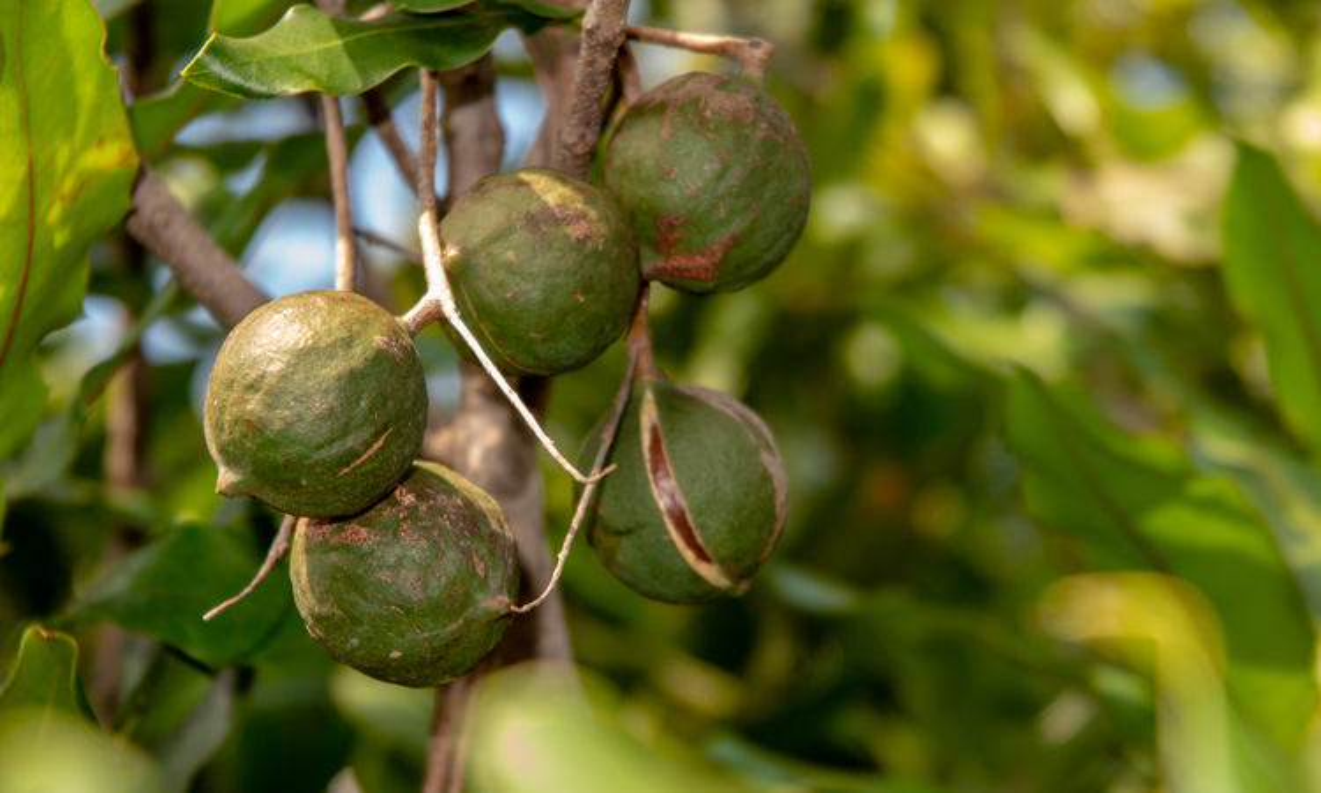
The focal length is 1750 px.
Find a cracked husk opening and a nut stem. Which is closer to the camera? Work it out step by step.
Cracked husk opening: pixel (675, 501), depth ≈ 26.0 cm
Nut stem: pixel (439, 277), depth ≈ 23.7 cm
Compare the depths: 23.7 < 26.0
Closer: nut stem
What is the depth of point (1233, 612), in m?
0.372
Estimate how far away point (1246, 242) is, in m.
0.386
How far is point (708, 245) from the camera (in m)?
0.260
